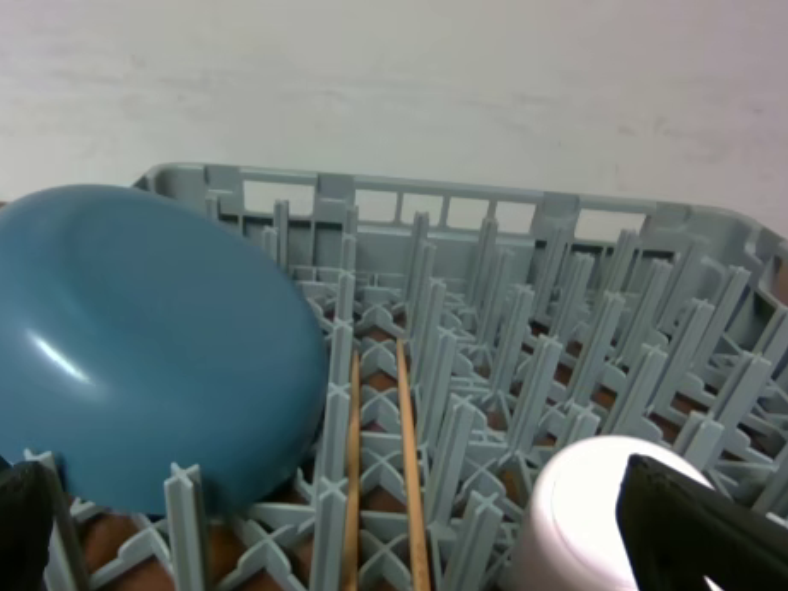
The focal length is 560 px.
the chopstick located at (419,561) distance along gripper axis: 10.9 centimeters
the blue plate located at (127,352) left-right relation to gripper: Left
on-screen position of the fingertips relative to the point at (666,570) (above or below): Above
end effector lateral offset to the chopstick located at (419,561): Right 3.7 centimeters
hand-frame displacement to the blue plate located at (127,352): Left 8.2 centimeters, down 3.6 centimeters and forward 11.6 centimeters
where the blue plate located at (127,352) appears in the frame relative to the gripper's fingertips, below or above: Above
